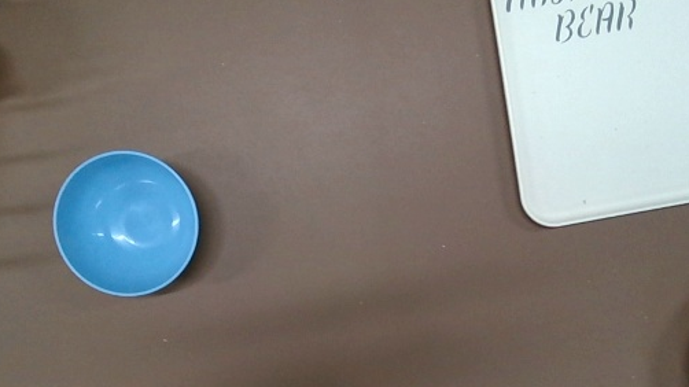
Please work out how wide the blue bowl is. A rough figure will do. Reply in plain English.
Maybe 132 millimeters.
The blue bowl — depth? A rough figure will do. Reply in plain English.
Depth: 525 millimeters.
